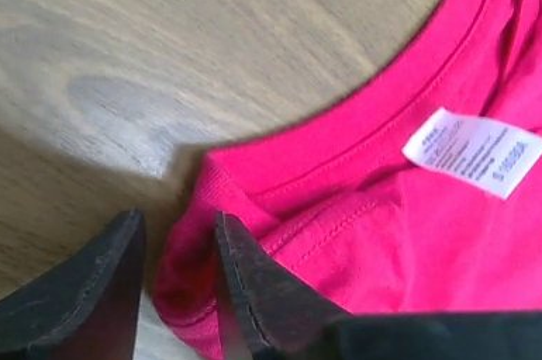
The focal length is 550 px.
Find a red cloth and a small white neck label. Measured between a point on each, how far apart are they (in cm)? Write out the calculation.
Red cloth: pixel (531, 42), depth ≈ 21.4 cm
Small white neck label: pixel (482, 151), depth ≈ 17.8 cm
Difference across the image ≈ 5.8 cm
Depth difference = 21.4 - 17.8 = 3.6 cm
Straight-line distance = sqrt(difference across the image^2 + depth difference^2) = sqrt(5.8^2 + 3.6^2) = 6.8 cm
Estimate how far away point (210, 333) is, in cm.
15.5
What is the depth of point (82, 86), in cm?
13.7
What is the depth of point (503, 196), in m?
0.166
